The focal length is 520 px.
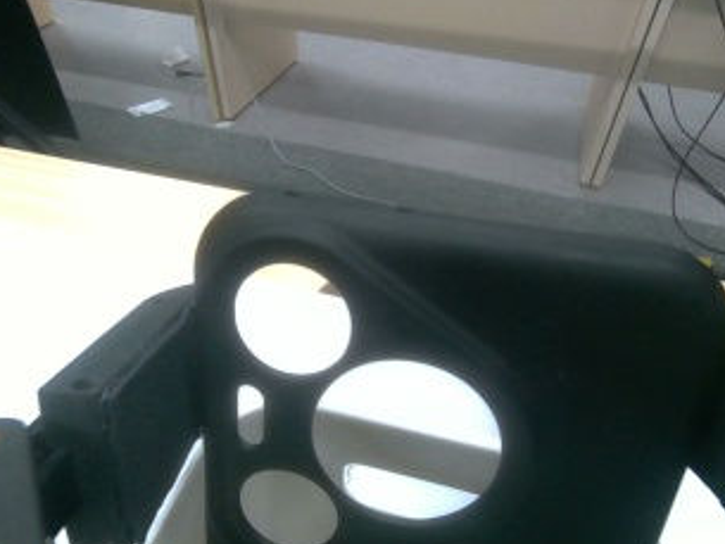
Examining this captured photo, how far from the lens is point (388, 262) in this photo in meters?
0.073

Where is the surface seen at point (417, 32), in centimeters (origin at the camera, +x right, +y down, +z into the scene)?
(15.0, -65.8, 140.9)

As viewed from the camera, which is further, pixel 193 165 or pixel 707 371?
pixel 193 165

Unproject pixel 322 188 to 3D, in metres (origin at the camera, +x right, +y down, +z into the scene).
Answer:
(-0.113, -0.236, 1.475)

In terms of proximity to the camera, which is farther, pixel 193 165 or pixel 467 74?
pixel 467 74

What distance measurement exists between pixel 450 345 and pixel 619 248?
2.8 centimetres

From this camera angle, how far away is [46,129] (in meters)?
1.339

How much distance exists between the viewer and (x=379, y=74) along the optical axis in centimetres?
204.6

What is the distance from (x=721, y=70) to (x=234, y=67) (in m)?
1.359

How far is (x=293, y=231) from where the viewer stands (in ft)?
0.243

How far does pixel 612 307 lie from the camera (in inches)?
2.79

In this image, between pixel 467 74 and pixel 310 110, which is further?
pixel 467 74

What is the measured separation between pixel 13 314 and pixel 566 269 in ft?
0.946

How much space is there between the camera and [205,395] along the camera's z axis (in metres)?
0.085

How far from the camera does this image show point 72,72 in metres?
2.000

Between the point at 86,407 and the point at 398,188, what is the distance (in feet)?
4.772

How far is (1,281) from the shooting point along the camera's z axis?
28.6 centimetres

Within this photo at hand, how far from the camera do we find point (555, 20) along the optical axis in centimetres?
129.6

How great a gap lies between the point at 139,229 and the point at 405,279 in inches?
12.40

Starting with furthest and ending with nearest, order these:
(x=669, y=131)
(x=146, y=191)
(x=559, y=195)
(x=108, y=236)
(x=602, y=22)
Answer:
1. (x=669, y=131)
2. (x=559, y=195)
3. (x=602, y=22)
4. (x=146, y=191)
5. (x=108, y=236)

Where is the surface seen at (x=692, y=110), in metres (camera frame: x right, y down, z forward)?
(1.166, -0.571, 1.778)

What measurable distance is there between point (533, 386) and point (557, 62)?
1.515 metres

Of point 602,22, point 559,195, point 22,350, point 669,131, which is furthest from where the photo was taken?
point 669,131
